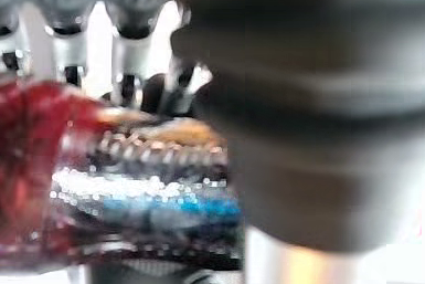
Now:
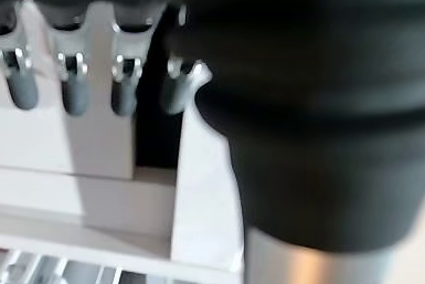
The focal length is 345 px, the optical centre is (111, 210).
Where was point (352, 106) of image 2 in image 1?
on the gripper
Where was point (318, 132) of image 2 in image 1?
on the gripper
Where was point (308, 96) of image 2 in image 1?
on the gripper
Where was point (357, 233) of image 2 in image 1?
on the gripper
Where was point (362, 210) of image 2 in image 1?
on the gripper
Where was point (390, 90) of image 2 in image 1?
on the gripper
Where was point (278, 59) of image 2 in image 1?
on the gripper
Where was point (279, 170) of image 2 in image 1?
on the gripper
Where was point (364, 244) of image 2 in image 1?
on the gripper
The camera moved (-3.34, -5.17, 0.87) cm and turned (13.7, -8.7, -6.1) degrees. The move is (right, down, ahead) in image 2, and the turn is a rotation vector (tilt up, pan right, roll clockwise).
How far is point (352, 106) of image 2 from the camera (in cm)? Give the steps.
Same point in image 1: it moves with the camera, so can't triangulate
Depth by eye ≈ 5.0 cm
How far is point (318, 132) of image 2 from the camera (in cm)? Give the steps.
Same point in image 1: it moves with the camera, so can't triangulate
Depth by eye ≈ 5.3 cm
